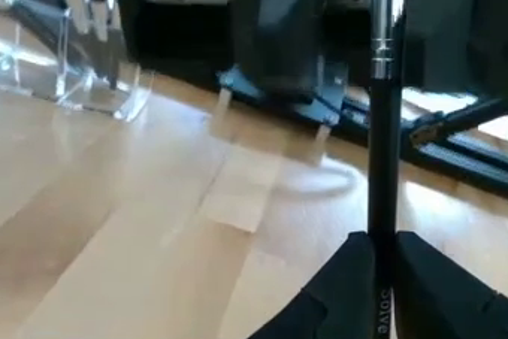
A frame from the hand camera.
**Question:** What two moves in the plane at right angles to the fingers would put the TCP in line with the slim brush at [378, 120] (millimetres)?
**Answer:** 0 millimeters right / 32 millimeters up

**Question:** What's the depth of the slim brush at [378, 120] in this frame (millimetres)?
**Answer:** About 96 millimeters

